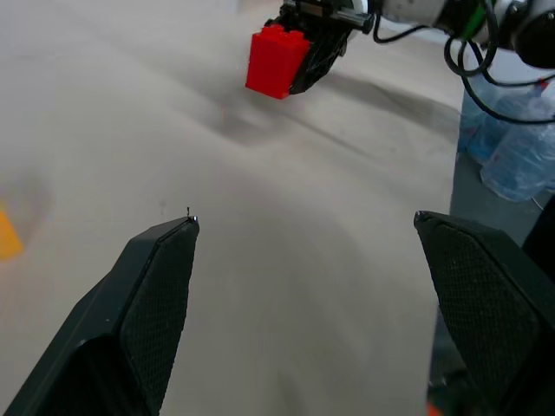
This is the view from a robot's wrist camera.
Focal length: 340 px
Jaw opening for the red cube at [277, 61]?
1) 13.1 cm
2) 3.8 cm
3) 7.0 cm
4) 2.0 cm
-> 2
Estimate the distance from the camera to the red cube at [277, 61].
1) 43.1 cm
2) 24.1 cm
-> 2
